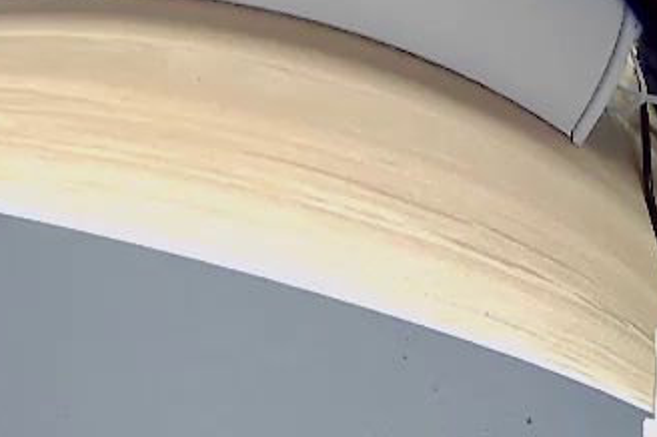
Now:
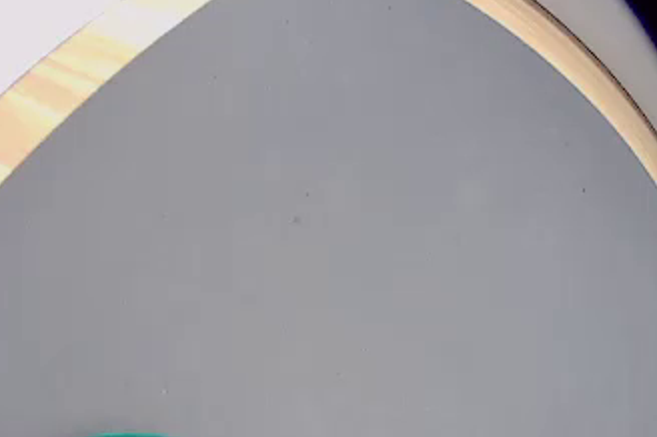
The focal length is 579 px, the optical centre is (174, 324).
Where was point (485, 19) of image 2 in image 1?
out of view
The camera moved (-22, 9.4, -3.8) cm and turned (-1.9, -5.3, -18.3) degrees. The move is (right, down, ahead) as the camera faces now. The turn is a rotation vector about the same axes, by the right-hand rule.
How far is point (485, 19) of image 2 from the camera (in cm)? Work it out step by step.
Match in image 1: out of view, so can't triangulate
Depth by eye ≈ 19.0 cm
